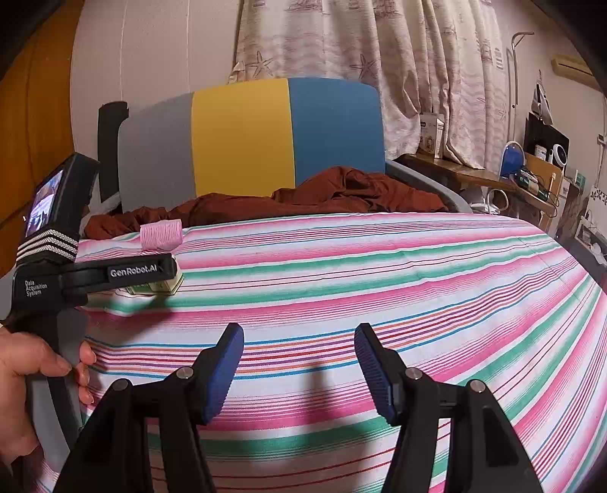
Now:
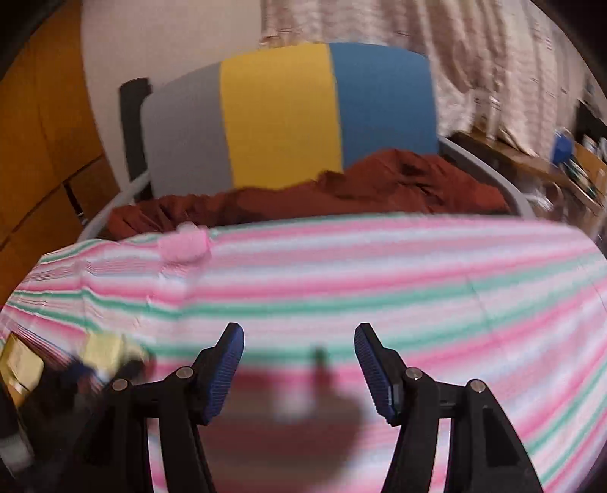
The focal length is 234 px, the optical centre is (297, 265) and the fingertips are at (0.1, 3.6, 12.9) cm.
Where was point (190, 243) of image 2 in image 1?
[168, 231]
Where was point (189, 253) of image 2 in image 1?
[166, 240]
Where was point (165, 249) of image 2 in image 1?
[145, 237]
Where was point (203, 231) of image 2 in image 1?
[179, 222]
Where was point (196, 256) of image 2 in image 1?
[172, 243]
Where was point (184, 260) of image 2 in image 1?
[162, 247]
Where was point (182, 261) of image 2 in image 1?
[160, 247]
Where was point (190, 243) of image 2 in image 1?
[168, 231]
